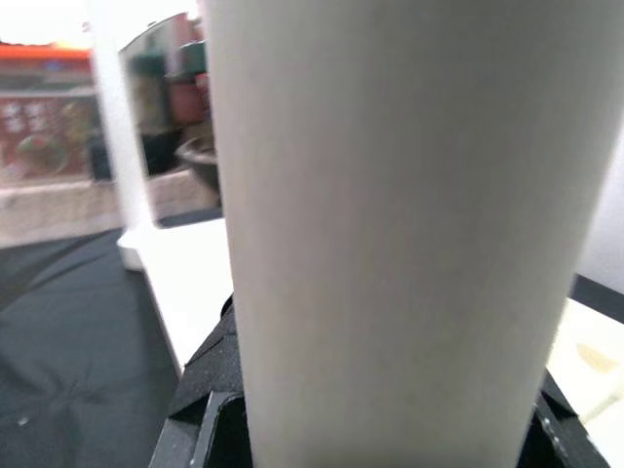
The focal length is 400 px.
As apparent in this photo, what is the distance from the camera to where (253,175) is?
0.050 m

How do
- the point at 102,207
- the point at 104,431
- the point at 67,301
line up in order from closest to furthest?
1. the point at 104,431
2. the point at 67,301
3. the point at 102,207

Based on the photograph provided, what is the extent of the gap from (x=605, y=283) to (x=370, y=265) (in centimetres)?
48.4

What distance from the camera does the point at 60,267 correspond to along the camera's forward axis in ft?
1.523

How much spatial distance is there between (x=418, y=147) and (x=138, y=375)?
0.326m

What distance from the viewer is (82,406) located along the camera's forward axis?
28.2 cm

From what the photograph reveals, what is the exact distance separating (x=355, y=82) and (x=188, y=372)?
0.058m

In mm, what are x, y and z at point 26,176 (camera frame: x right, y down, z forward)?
(-566, -106, 769)

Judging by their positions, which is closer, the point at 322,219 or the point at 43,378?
the point at 322,219

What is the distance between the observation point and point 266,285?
0.181 feet

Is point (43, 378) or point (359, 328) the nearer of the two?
point (359, 328)

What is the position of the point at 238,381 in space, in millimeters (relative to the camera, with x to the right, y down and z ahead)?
(-13, 26, 67)

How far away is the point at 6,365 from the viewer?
0.320m

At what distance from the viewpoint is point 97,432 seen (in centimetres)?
26.2

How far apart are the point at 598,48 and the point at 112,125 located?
16.53 inches

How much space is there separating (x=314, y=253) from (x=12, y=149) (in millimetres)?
919

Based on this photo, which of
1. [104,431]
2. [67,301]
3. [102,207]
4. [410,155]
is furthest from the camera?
[102,207]

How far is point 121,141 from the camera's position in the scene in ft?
1.288

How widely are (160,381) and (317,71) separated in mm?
313

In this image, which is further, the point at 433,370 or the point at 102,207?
the point at 102,207

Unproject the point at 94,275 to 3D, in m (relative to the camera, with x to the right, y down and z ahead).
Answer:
(-0.250, 0.051, 0.445)

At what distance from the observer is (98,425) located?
0.266 m

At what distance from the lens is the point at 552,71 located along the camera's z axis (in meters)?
0.040
